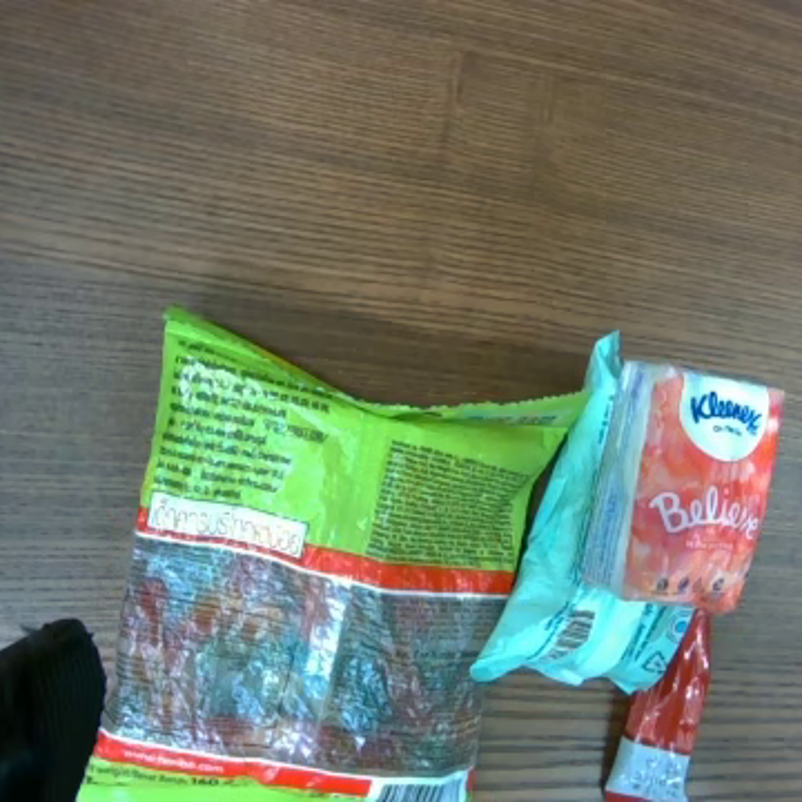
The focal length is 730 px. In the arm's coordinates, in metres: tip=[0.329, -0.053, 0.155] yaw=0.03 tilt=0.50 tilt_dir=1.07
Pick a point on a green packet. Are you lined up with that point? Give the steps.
Green packet: pixel (333, 511)
Spot straight below the gripper: (345, 493)
Offset right in the image ~ -0.004 m
Offset up in the image ~ -0.006 m
Image right, in the arm's axes = (cos(yaw), sin(yaw)) = (cos(0.03), sin(0.03)) = (1.000, 0.030)
Image up, in the arm's axes = (-sin(yaw), cos(yaw)) = (-0.030, 1.000)
Move = offset right * image right + offset up * image up = -0.004 * (1.000, 0.030) + (-0.006) * (-0.030, 1.000) = (-0.004, -0.006) m
Target = tip + move = (0.329, -0.053) + (-0.004, -0.006) = (0.325, -0.059) m
Distance to move = sqrt((-0.004)**2 + (-0.006)**2) = 0.007 m
Lined up (within 0.02 m)? 0.007 < 0.02, so yes
